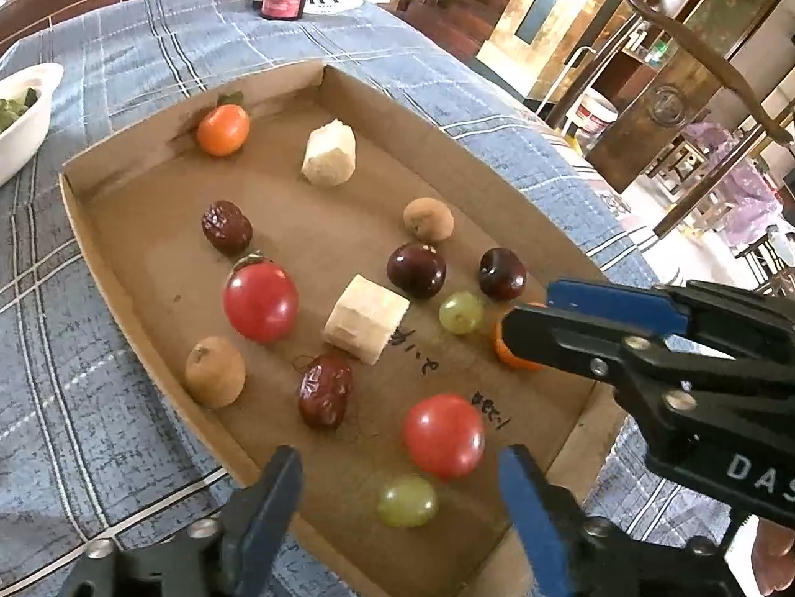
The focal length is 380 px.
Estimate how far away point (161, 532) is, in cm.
12.1
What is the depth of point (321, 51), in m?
0.300
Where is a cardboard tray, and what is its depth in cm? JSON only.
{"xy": [138, 190], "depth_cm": 17.7}
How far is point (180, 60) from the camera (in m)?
0.245
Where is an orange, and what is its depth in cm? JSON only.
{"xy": [224, 128], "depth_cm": 18.3}
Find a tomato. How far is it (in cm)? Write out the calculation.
Location: (442, 428)
Opposite edges: (430, 398), (460, 476)
Span in pixels = √((460 - 430)² + (476 - 398)²) = 84 px
Real span ≈ 3.4 cm
Distance = focal length · real span / span in pixels = 380 · 3.4 / 84 = 15.4 cm
